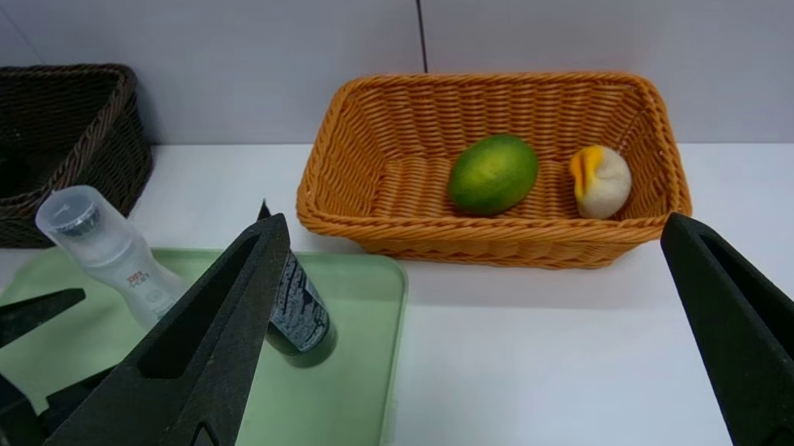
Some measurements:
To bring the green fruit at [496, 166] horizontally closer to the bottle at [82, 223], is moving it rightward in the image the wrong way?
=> yes
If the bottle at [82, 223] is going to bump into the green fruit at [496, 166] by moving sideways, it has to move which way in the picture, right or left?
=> right
